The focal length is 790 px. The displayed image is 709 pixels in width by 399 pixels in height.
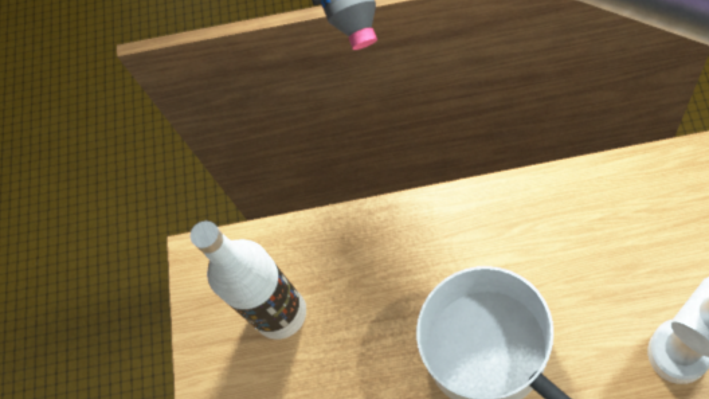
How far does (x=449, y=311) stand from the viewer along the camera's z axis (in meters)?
1.074

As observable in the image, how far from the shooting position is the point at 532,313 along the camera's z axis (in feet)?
3.449

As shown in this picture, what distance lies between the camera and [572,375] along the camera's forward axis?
3.319 ft

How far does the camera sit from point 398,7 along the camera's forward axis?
1158mm

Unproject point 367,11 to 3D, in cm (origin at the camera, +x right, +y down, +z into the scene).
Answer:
(1.6, -21.1, 89.6)

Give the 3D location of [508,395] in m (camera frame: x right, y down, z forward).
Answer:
(0.185, 0.236, 0.925)

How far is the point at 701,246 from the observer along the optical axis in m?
1.050

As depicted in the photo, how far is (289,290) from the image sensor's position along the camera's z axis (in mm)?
1031

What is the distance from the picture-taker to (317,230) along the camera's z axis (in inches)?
45.82

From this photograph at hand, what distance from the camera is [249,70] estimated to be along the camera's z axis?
49.48 inches

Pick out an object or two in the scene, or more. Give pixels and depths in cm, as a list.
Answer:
- bottle [250, 282]: 92.8 cm
- pot [501, 349]: 103.9 cm
